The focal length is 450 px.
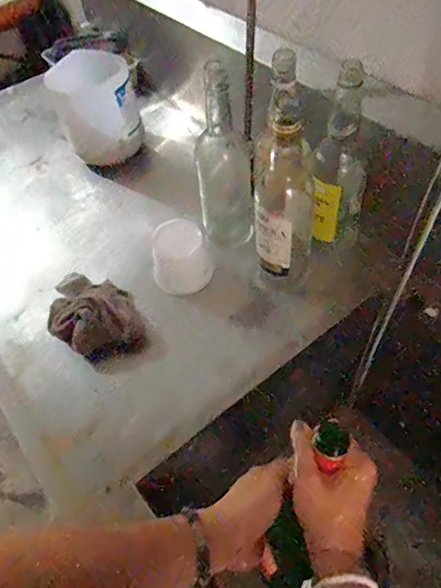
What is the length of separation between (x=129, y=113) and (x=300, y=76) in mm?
333

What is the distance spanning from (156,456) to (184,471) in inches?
1.57

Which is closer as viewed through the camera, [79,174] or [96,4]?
[79,174]

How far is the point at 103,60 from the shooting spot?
0.851m

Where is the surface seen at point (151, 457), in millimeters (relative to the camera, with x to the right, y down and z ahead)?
(-86, 203, 563)

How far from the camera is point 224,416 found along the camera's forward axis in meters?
0.594

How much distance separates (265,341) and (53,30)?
1.350 m

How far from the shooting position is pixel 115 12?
3.766 feet

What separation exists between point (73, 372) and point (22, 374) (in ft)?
0.248

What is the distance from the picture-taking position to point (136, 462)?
560mm

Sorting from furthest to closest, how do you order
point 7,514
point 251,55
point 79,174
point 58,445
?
point 79,174, point 251,55, point 58,445, point 7,514

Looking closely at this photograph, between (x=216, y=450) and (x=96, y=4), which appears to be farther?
(x=96, y=4)

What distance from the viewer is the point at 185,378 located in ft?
2.045

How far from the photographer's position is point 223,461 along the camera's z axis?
0.577 m

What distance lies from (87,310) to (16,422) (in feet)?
0.568

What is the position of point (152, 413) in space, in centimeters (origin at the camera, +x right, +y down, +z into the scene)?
(-9.0, 15.8, 59.9)

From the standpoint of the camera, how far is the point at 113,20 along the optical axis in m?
1.149

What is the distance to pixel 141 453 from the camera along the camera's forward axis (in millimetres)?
565

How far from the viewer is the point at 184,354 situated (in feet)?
2.128

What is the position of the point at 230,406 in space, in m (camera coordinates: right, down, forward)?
(0.013, 0.148, 0.597)

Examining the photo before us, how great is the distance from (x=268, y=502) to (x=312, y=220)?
390mm

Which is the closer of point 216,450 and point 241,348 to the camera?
point 216,450

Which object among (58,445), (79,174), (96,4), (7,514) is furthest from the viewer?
(96,4)
